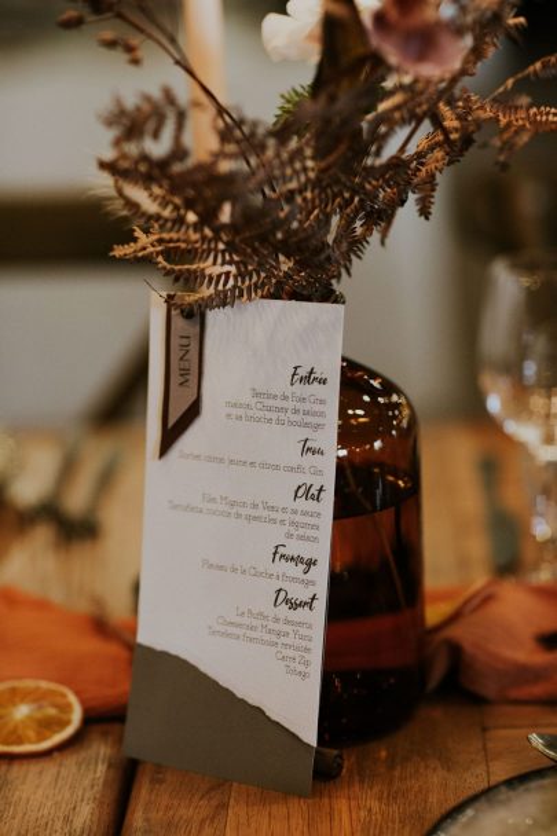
**Question:** If you measured the menu card with a tape, what would you get along its longest side, in metres?
**Answer:** 0.208 meters

**Question:** Width across the menu card, please. (in metres)
**Answer:** 0.080 meters

**Question:** The brown triangular label — how long is it, in metres?
**Answer:** 0.063 meters

